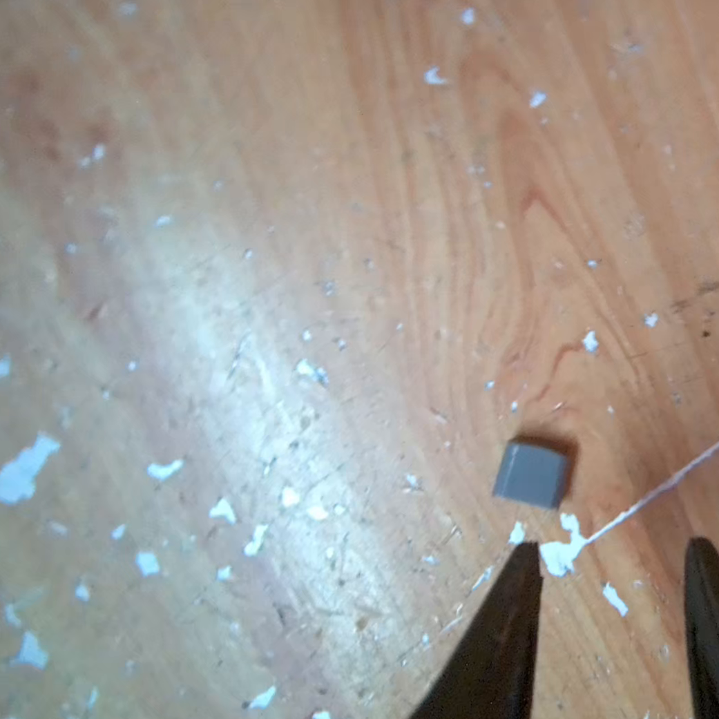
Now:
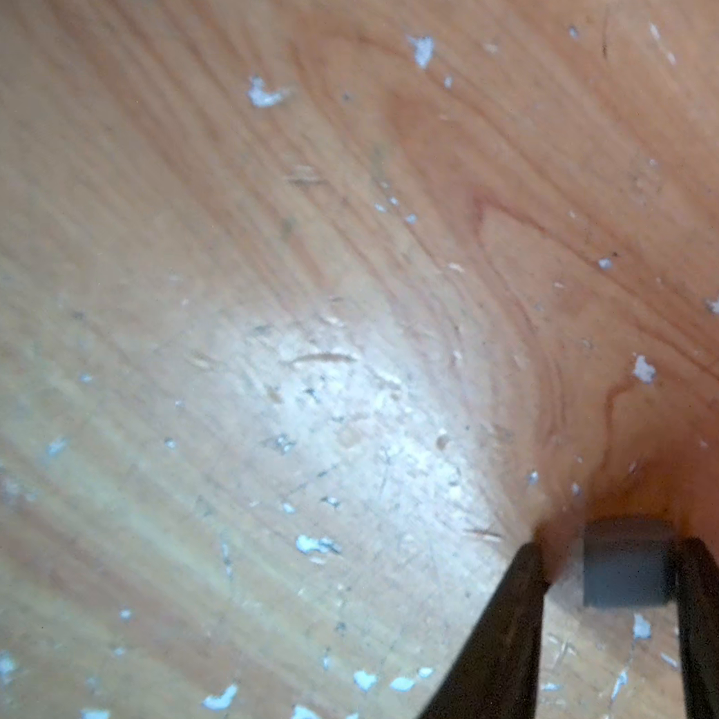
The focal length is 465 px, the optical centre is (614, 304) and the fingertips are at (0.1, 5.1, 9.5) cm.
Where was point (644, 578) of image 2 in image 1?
[538, 493]
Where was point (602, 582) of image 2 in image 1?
[508, 485]
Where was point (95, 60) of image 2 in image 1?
[343, 12]
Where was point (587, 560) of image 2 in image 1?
[503, 463]
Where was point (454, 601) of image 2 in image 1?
[389, 459]
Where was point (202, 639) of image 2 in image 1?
[179, 411]
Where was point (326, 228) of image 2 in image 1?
[431, 166]
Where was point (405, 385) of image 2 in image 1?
[433, 284]
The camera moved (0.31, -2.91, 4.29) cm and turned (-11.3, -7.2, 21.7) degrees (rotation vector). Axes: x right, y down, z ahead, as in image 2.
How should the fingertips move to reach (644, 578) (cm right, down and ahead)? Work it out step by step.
In image 1: (538, 493)
Lens distortion: small
With the camera's turn undone = (538, 493) rotated by (11.3, 7.2, -21.7) degrees = (652, 397)
Shift in y = 397 - 578 = -181 px
Pixels from centre = 397 - 304 = 93 px
Depth = (focal length * move down - pixels from centre * move ahead) / shift = (465 * (-2.91) - 93 * 4.29) / (-181) = (-1353.15 - 398.97) / (-181) = -1752.12 / (-181) = 9.7 cm
Right of the camera ≈ 0.6 cm
Down from the camera ≈ 5.3 cm
From the fingertips = (right, down, depth) - fingertips = (0.6, 5.3, 9.7) - (0.1, 5.1, 9.5) = (0.5, 0.2, 0.2) cm
Would closing now pinch that exact spot? yes
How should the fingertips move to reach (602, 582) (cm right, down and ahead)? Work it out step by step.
In image 1: (508, 485)
Lens distortion: small
With the camera's turn undone = (508, 485) rotated by (11.3, 7.2, -21.7) degrees = (624, 400)
Shift in y = 400 - 582 = -182 px
Pixels from centre = 400 - 304 = 96 px
Depth = (focal length * move down - pixels from centre * move ahead) / shift = (465 * (-2.91) - 96 * 4.29) / (-182) = (-1353.15 - 411.84) / (-182) = -1764.99 / (-182) = 9.7 cm
Right of the camera ≈ -0.3 cm
Down from the camera ≈ 5.4 cm
From the fingertips = (right, down, depth) - fingertips = (-0.3, 5.4, 9.7) - (0.1, 5.1, 9.5) = (-0.4, 0.3, 0.2) cm
Would closing now pinch that exact spot? yes
